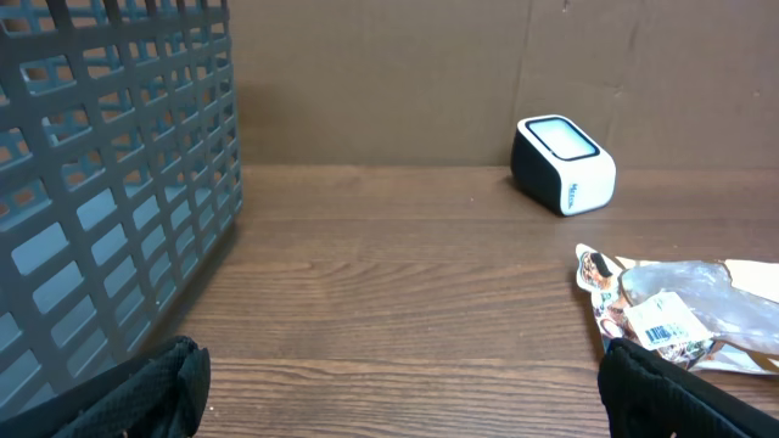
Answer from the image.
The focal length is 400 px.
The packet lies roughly 30.2 centimeters from the fingertips.
